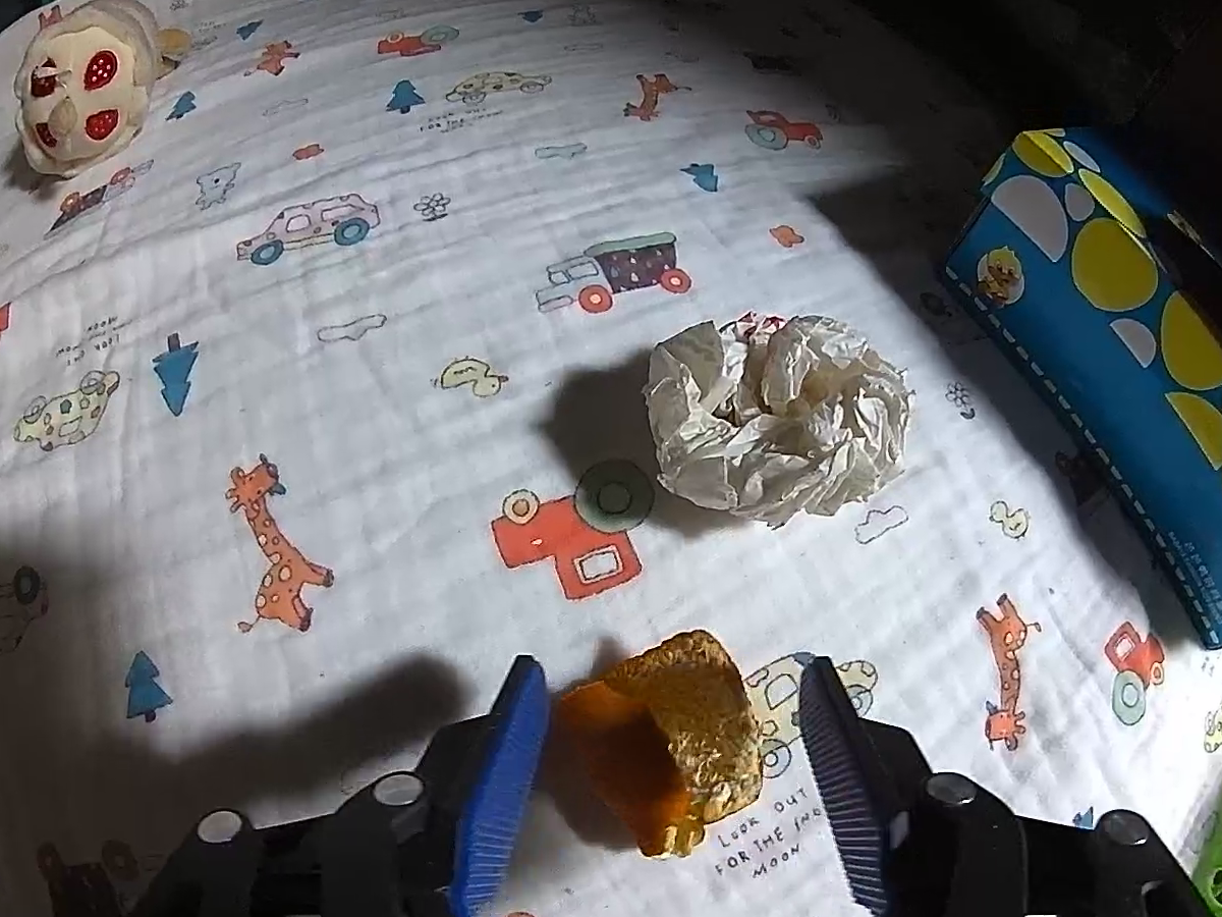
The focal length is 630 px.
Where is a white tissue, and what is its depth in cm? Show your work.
Position in the image: (773, 421)
Edges: (654, 440), (910, 391)
Apparent size = √((910 − 654)² + (440 − 391)²) = 261 px
Actual size ≈ 6.2 cm
Depth = focal length × actual size ÷ apparent size = 630 × 6.2 ÷ 261 = 15.0 cm
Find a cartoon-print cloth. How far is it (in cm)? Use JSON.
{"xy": [247, 434], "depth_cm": 15.2}
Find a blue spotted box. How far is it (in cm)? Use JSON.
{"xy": [1073, 260], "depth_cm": 18.1}
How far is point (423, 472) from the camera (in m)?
0.161
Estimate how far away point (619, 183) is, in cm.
22.2
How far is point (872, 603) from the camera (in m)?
0.176
